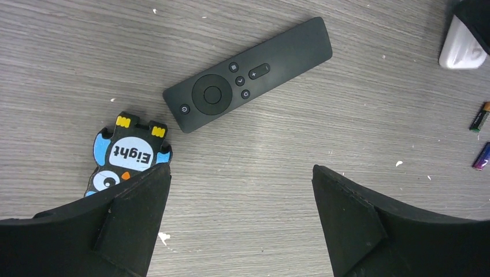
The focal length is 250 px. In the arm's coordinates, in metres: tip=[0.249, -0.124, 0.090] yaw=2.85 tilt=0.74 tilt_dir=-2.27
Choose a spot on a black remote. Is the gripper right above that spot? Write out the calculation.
Black remote: at (248, 71)
Going straight down, the gripper lands at: (211, 143)
Gap right in the picture ≈ 0.028 m
Gap up in the picture ≈ 0.061 m
Picture right, in the arm's axes = (cos(yaw), sin(yaw)) = (cos(2.85), sin(2.85)) = (-0.958, 0.287)
Picture up, in the arm's axes = (-sin(yaw), cos(yaw)) = (-0.287, -0.958)
Move = gap right · picture right + gap up · picture up = 0.028 · (-0.958, 0.287) + 0.061 · (-0.287, -0.958) = (-0.044, -0.050) m
New position = tip + move = (0.249, -0.124) + (-0.044, -0.050) = (0.205, -0.174) m
Distance to move = √((-0.044)² + (-0.050)²) = 0.067 m
Lined up (within 0.02 m)? 0.067 ≥ 0.02, so no
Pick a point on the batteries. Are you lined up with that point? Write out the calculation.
Batteries: at (479, 116)
Going straight down, the gripper lands at: (211, 143)
Gap right in the picture ≈ 0.359 m
Gap up in the picture ≈ 0.012 m
Picture right, in the arm's axes = (cos(yaw), sin(yaw)) = (cos(2.85), sin(2.85)) = (-0.958, 0.287)
Picture up, in the arm's axes = (-sin(yaw), cos(yaw)) = (-0.287, -0.958)
Move = gap right · picture right + gap up · picture up = 0.359 · (-0.958, 0.287) + 0.012 · (-0.287, -0.958) = (-0.347, 0.092) m
New position = tip + move = (0.249, -0.124) + (-0.347, 0.092) = (-0.098, -0.032) m
Distance to move = √((-0.347)² + 0.092²) = 0.359 m
Lined up (within 0.02 m)? 0.359 ≥ 0.02, so no
